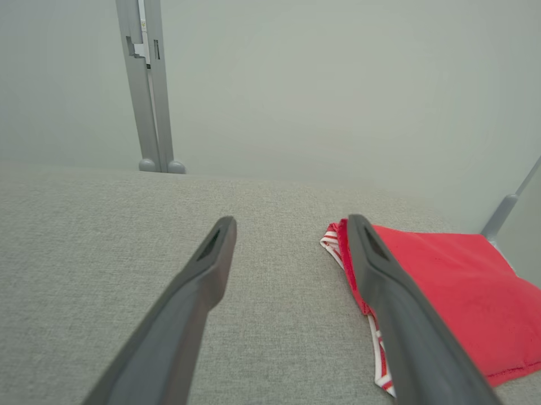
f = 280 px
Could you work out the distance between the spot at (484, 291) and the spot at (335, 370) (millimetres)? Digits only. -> 151
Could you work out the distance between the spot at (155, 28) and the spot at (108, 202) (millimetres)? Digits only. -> 399
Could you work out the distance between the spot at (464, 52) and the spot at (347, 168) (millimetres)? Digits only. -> 345
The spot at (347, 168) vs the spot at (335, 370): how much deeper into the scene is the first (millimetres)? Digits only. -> 514
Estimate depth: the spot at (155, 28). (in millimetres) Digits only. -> 530
